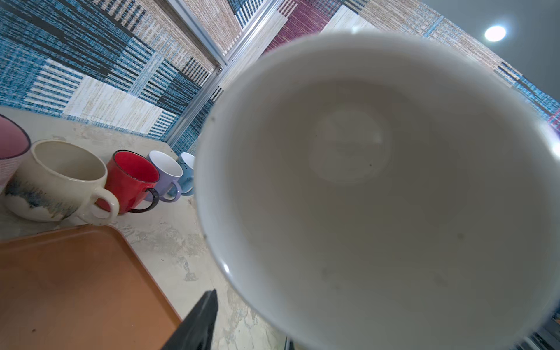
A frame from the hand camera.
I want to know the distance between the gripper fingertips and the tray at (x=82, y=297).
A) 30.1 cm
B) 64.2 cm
A)
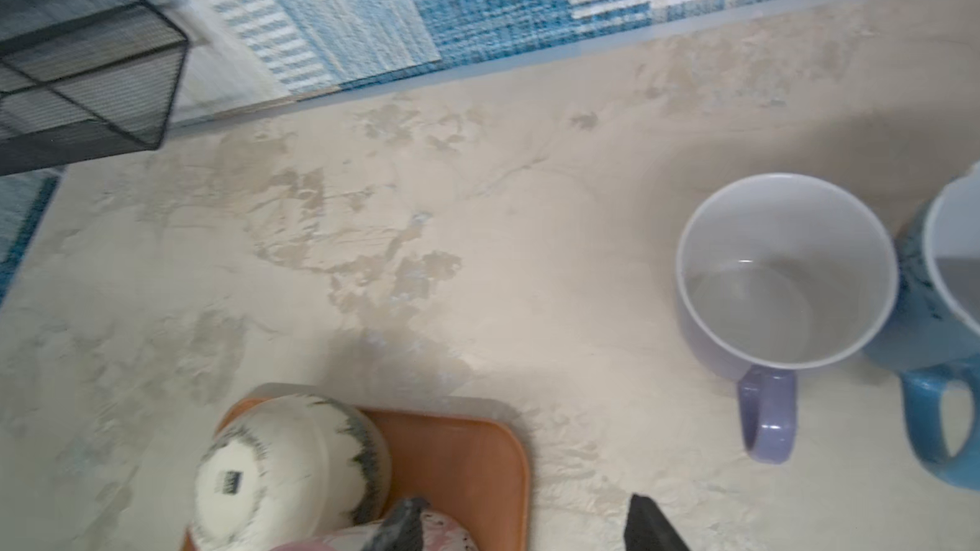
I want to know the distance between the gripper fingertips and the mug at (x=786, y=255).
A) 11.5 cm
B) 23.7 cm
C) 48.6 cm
B)
